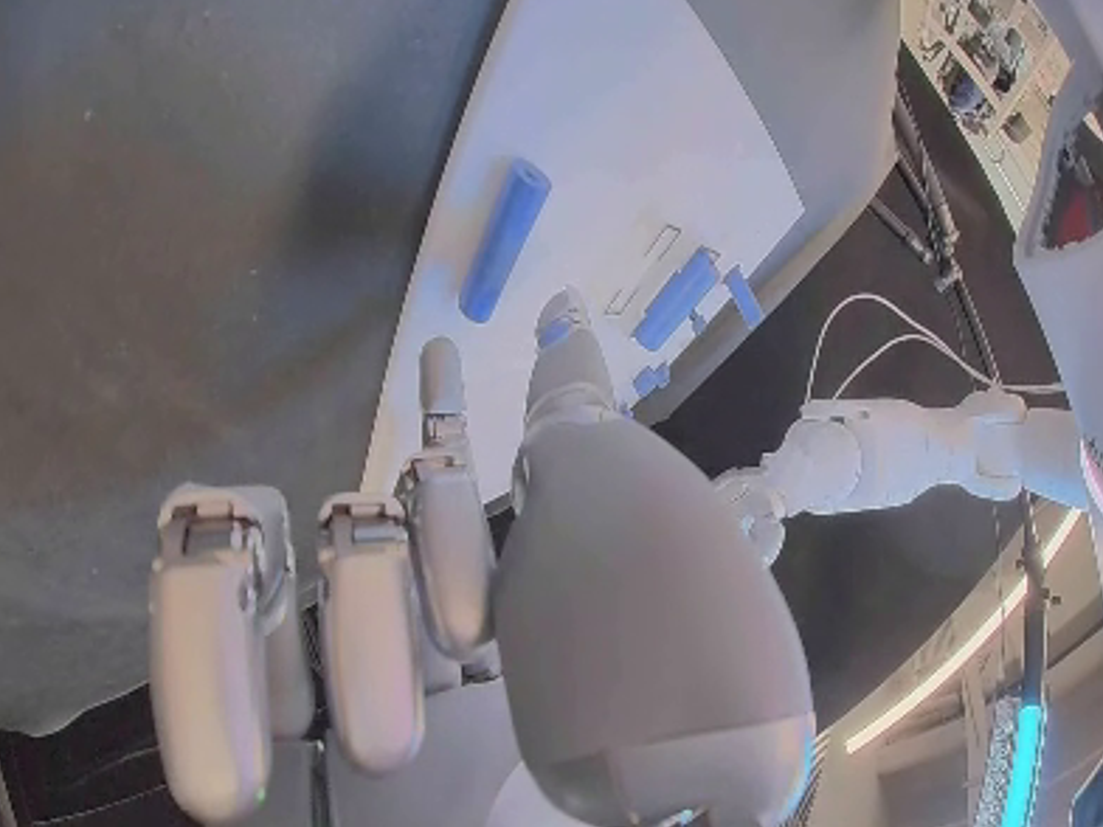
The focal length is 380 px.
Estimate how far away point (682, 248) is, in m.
0.19
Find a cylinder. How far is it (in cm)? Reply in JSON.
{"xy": [499, 240], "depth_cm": 11.7}
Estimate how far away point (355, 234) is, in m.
0.10
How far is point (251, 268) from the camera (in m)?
0.09
